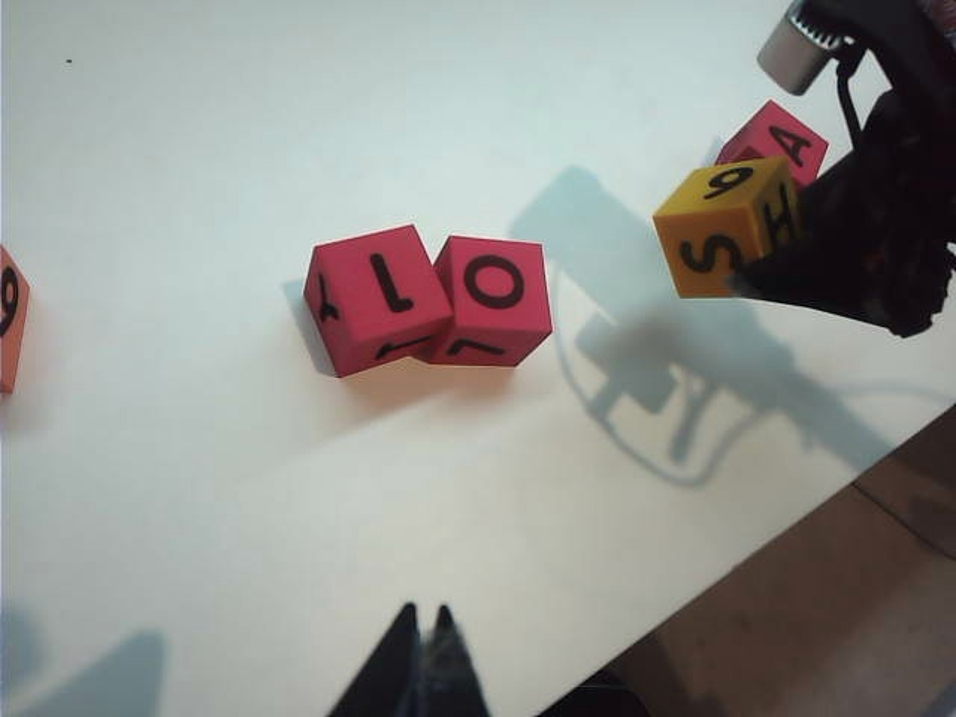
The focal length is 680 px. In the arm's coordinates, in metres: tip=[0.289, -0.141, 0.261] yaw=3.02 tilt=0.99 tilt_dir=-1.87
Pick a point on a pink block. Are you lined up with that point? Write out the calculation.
Pink block: at (377, 299)
Spot straight below the gripper: (322, 674)
Gap right in the image ≈ 0.000 m
Gap up in the image ≈ 0.150 m
Image right, in the arm's axes = (cos(yaw), sin(yaw)) = (cos(3.02), sin(3.02)) = (-0.993, 0.121)
Image up, in the arm's axes = (-sin(yaw), cos(yaw)) = (-0.121, -0.993)
Move = gap right × image right + gap up × image up = 0.000 × (-0.993, 0.121) + 0.150 × (-0.121, -0.993) = (-0.018, -0.149) m
Goal = tip + move = (0.289, -0.141) + (-0.018, -0.149) = (0.271, -0.290) m
Distance to move = √((-0.018)² + (-0.149)²) = 0.150 m
Lined up (within 0.02 m)? 0.150 ≥ 0.02, so no
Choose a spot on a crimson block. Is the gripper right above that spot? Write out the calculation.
Crimson block: at (771, 133)
Spot straight below the gripper: (322, 674)
Gap right in the image ≈ 0.239 m
Gap up in the image ≈ 0.324 m
Image right, in the arm's axes = (cos(yaw), sin(yaw)) = (cos(3.02), sin(3.02)) = (-0.993, 0.121)
Image up, in the arm's axes = (-sin(yaw), cos(yaw)) = (-0.121, -0.993)
Move = gap right × image right + gap up × image up = 0.239 × (-0.993, 0.121) + 0.324 × (-0.121, -0.993) = (-0.277, -0.293) m
Goal = tip + move = (0.289, -0.141) + (-0.277, -0.293) = (0.012, -0.434) m
Distance to move = √((-0.277)² + (-0.293)²) = 0.403 m
Lined up (within 0.02 m)? 0.403 ≥ 0.02, so no
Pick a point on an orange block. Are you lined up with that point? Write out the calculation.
Orange block: at (732, 212)
Spot straight below the gripper: (322, 674)
Gap right in the image ≈ 0.151 m
Gap up in the image ≈ 0.193 m
Image right, in the arm's axes = (cos(yaw), sin(yaw)) = (cos(3.02), sin(3.02)) = (-0.993, 0.121)
Image up, in the arm's axes = (-sin(yaw), cos(yaw)) = (-0.121, -0.993)
Move = gap right × image right + gap up × image up = 0.151 × (-0.993, 0.121) + 0.193 × (-0.121, -0.993) = (-0.173, -0.173) m
Goal = tip + move = (0.289, -0.141) + (-0.173, -0.173) = (0.116, -0.314) m
Distance to move = √((-0.173)² + (-0.173)²) = 0.245 m
Lined up (within 0.02 m)? 0.245 ≥ 0.02, so no
